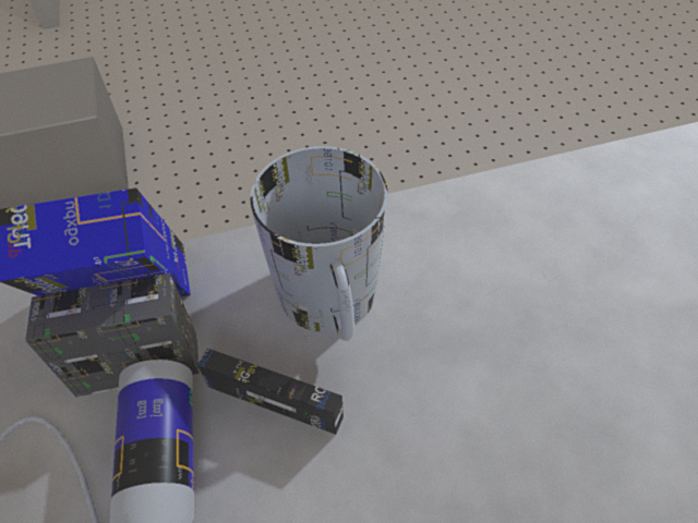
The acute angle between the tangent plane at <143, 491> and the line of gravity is 87°.
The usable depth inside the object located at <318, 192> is 0.12 m.
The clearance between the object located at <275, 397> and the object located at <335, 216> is 0.04 m.
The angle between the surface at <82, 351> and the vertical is 0°.
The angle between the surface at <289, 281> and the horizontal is 87°.
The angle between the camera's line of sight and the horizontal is 53°.
